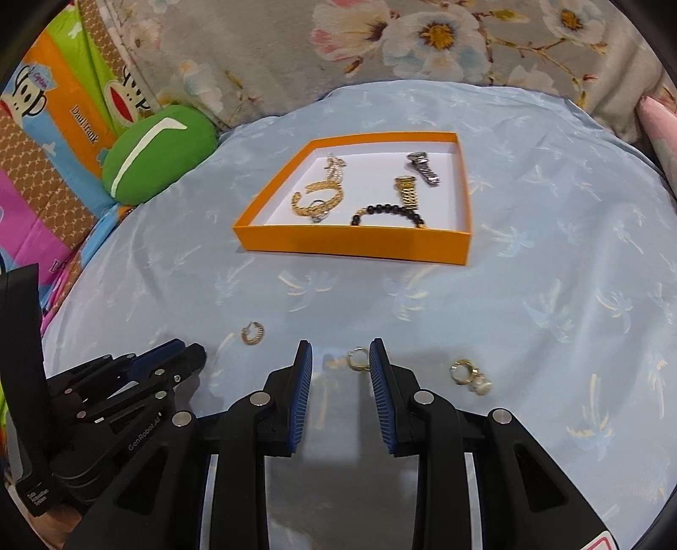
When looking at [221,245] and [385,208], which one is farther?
[221,245]

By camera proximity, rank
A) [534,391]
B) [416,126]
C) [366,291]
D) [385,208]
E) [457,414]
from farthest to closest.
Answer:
[416,126], [385,208], [366,291], [534,391], [457,414]

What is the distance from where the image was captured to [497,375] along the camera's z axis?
0.125m

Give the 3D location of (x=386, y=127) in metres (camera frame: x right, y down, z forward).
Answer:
(0.078, -0.263, 0.378)

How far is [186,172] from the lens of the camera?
0.537 m

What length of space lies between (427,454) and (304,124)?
1.848 ft

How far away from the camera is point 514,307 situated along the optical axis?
0.147 meters

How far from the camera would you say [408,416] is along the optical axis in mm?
72

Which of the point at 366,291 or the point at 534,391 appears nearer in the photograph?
the point at 534,391

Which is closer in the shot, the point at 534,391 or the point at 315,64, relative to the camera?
the point at 534,391

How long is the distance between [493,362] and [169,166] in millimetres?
733

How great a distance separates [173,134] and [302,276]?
24.93 inches

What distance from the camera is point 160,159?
496 mm

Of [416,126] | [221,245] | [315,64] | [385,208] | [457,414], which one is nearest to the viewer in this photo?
[457,414]

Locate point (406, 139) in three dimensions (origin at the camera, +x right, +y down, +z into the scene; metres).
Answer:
(0.087, -0.191, 0.300)

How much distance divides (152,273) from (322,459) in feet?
1.002

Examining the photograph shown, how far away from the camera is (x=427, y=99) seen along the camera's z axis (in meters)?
0.373

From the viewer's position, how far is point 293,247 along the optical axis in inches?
8.87

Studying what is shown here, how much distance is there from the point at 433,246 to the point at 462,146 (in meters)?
0.229

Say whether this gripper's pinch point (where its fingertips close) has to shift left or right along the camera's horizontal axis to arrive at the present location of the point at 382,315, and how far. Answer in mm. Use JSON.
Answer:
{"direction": "right", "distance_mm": 27}

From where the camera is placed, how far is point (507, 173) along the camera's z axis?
24.2 cm

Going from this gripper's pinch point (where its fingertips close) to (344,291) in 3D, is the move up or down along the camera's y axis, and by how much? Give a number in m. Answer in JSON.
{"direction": "up", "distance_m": 0.032}

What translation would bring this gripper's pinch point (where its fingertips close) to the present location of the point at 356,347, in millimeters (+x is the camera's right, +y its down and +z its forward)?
(9, 3, 32)

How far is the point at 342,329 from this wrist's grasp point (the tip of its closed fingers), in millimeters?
43

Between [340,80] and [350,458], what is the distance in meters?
0.648

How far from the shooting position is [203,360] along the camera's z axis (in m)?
0.171

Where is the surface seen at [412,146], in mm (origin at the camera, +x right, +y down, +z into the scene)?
(95, -184, 304)
